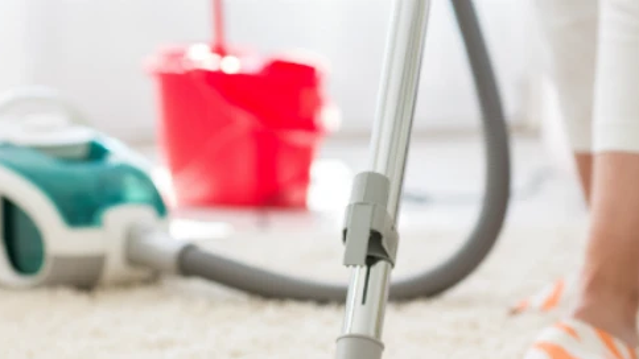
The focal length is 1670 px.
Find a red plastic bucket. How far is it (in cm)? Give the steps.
Location: (239, 126)
Opposite edges: (149, 66), (309, 172)
Apparent span = sqrt((309 - 149)^2 + (172 - 66)^2) = 192 px
Real span: about 37.1 cm
Depth = focal length * real span / apparent span = 1670 * 37.1 / 192 = 322.7 cm
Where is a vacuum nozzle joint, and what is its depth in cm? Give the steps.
Location: (370, 222)
Opposite edges: (367, 264), (371, 172)
Apparent span = sqrt((371 - 367)^2 + (264 - 172)^2) = 92 px
Real span: about 8.8 cm
Depth = focal length * real span / apparent span = 1670 * 8.8 / 92 = 159.7 cm
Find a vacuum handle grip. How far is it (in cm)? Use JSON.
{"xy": [12, 102], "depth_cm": 248.4}
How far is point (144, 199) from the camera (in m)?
2.449
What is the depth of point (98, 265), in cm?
240.1
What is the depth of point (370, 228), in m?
1.583
